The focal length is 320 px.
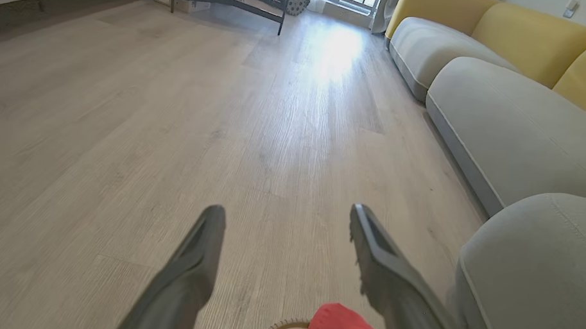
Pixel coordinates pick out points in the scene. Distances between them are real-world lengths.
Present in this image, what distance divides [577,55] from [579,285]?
1.75m

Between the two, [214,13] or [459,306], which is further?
[214,13]

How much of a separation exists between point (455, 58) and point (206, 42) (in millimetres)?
1381

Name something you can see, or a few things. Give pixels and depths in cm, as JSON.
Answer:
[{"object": "seat", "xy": [580, 289], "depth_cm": 43.0}]

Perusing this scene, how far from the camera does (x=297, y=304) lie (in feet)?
2.05

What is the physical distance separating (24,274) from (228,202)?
42.1 cm

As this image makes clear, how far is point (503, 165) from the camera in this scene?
1001 millimetres

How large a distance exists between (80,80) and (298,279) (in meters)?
1.01

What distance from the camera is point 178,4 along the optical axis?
210.9 cm

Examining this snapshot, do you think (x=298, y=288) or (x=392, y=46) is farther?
(x=392, y=46)

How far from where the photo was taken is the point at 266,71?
5.360ft

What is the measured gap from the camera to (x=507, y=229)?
58.8 centimetres

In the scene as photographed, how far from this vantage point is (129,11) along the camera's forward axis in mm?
1820

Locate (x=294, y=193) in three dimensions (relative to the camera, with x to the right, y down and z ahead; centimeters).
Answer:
(0.4, 8.4, 90.8)

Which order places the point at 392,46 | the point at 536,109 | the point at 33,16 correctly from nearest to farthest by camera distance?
1. the point at 536,109
2. the point at 33,16
3. the point at 392,46

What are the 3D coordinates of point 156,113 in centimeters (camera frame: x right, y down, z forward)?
(-45.3, -16.7, 104.1)

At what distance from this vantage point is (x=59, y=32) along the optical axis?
135.2 cm

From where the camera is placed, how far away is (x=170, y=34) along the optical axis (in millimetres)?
1681
